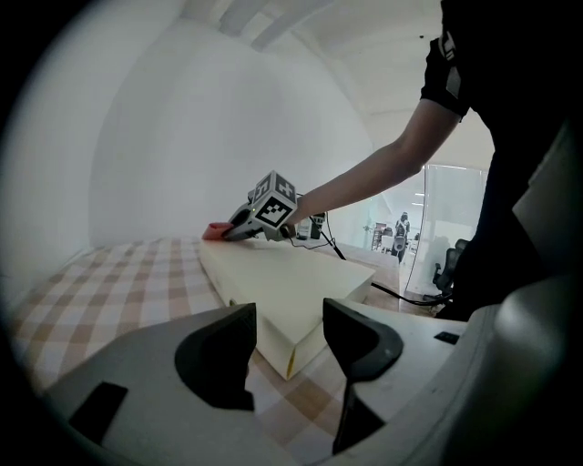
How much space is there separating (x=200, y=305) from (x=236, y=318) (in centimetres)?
15.3

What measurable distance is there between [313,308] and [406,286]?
118.38 inches

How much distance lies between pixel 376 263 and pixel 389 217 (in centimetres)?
265.1

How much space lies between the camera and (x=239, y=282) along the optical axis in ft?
0.480

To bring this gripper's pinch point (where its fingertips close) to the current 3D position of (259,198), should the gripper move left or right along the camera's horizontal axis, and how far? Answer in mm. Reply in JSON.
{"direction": "left", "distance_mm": 66}

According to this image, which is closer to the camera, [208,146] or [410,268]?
[208,146]

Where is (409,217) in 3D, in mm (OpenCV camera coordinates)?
(2272, -293, 2160)

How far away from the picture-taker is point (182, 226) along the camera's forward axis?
0.455 metres

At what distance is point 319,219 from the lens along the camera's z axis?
3.091 ft

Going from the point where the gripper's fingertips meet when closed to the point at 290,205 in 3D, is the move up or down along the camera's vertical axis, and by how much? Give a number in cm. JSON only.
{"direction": "up", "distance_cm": 10.3}

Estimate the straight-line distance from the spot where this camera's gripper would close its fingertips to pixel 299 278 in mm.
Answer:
54

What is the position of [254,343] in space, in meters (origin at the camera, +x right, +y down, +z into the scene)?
(-0.030, 0.092, 0.093)

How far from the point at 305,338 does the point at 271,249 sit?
0.681 ft

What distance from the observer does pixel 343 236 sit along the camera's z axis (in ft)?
4.985

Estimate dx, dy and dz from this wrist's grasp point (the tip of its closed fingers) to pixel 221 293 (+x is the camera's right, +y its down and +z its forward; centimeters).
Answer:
(-11.5, 4.1, 7.8)

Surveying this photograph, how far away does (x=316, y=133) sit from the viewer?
88.0 cm

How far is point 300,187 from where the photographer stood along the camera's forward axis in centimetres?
86.7

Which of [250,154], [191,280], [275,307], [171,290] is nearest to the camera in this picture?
[275,307]

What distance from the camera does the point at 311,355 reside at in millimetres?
117

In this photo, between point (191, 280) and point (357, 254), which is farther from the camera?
point (357, 254)

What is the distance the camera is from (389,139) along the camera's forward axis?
1702 millimetres

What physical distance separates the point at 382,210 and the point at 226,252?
125.42 inches

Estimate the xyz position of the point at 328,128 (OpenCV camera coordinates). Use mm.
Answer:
(311, -872, 974)

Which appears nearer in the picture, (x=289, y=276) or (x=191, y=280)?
(x=289, y=276)

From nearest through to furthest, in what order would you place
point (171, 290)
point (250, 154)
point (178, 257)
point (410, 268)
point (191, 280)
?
point (171, 290)
point (191, 280)
point (178, 257)
point (250, 154)
point (410, 268)

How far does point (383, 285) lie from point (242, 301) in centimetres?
35.0

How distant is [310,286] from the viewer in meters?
0.151
